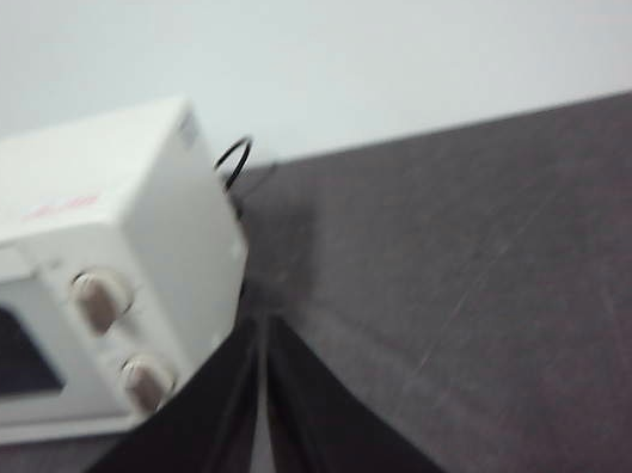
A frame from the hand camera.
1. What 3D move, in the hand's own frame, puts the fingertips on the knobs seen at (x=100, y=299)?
9.3 centimetres to the left / 9.5 centimetres down / 17.1 centimetres forward
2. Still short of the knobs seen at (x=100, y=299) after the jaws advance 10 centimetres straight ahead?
yes
